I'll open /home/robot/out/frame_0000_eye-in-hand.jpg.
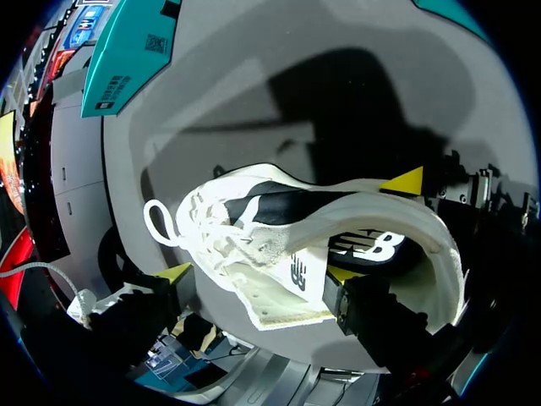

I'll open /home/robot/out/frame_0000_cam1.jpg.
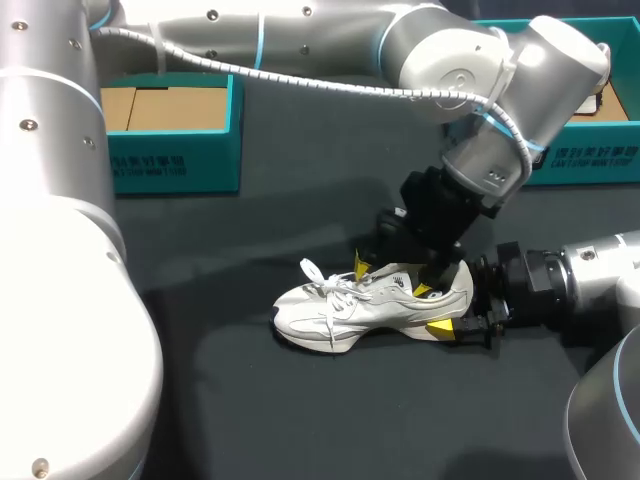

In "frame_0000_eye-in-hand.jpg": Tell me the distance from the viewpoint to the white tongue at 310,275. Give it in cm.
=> 9.0 cm, roughly.
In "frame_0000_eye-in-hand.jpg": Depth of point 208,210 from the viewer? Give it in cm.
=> Somewhere near 16.5 cm.
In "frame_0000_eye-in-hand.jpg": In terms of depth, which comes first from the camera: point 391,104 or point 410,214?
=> It's point 410,214.
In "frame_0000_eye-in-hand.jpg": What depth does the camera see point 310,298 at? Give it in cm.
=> Its depth is about 9.2 cm.
